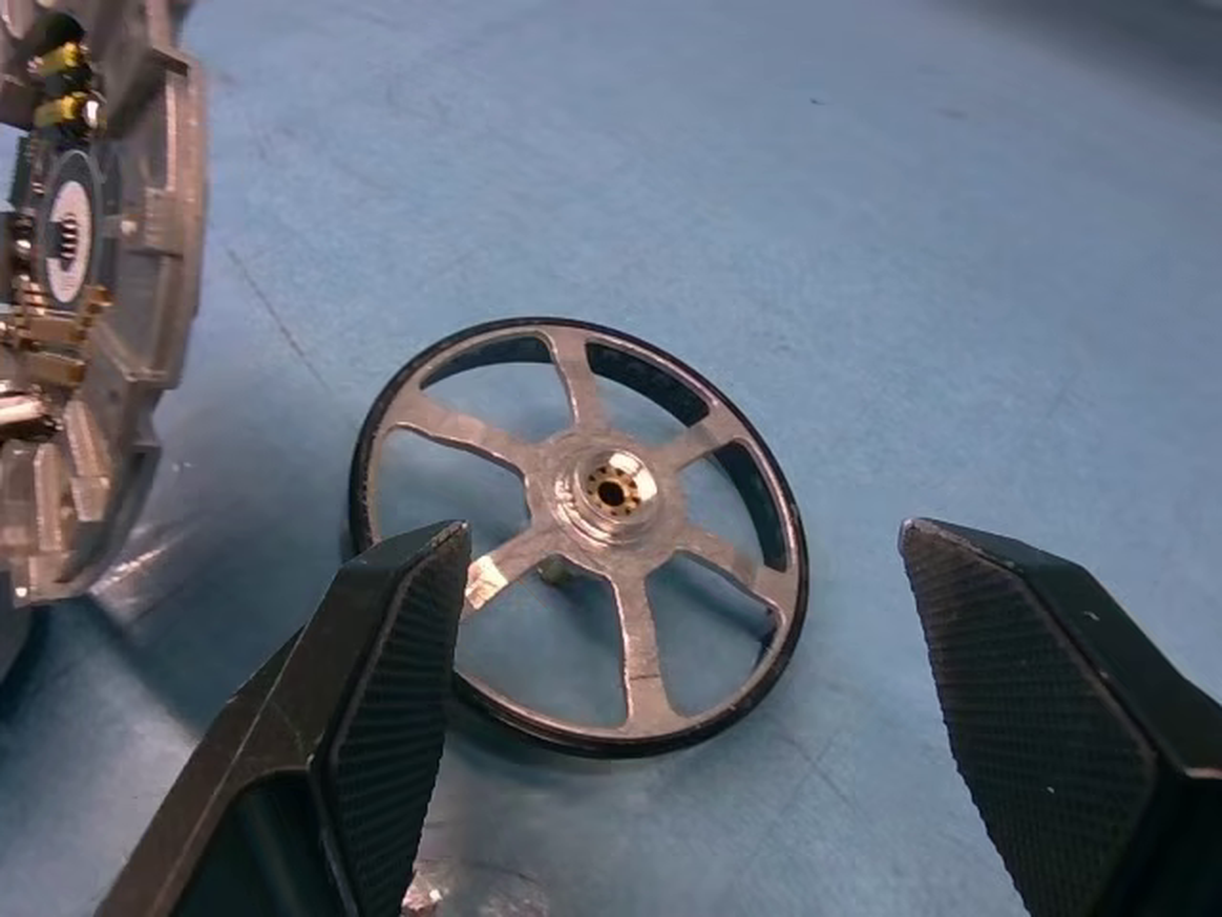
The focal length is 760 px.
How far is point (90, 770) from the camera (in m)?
0.125
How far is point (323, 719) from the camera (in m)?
0.061
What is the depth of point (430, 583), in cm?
8.6
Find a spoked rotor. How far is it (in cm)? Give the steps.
Location: (604, 491)
Edges: (451, 337), (722, 728)
Apparent span = √((722 − 451)² + (728 − 337)²) = 476 px
Physical span ≈ 8.9 cm
Depth = focal length × physical span / apparent span = 760 × 8.9 / 476 = 14.2 cm
